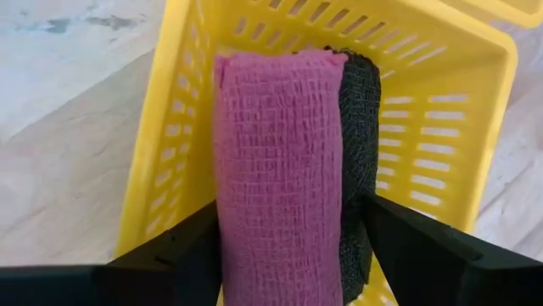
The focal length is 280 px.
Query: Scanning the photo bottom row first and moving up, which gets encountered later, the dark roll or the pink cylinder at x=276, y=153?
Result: the pink cylinder
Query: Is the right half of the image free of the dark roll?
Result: no
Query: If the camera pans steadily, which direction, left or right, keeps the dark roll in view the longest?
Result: right
